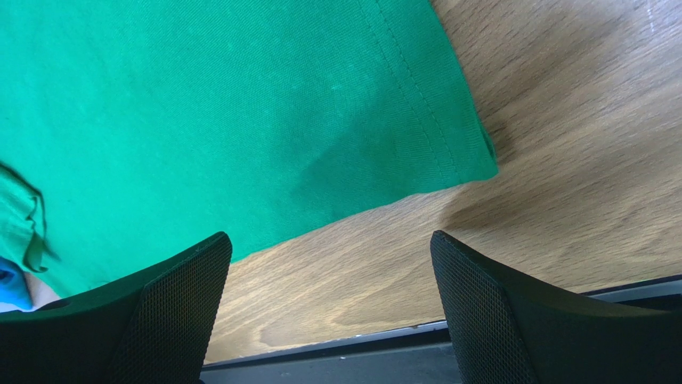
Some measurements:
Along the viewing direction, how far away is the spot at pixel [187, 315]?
109 mm
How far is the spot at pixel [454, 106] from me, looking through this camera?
122 mm
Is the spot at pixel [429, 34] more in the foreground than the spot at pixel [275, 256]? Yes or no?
yes
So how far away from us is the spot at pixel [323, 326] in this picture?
251 mm
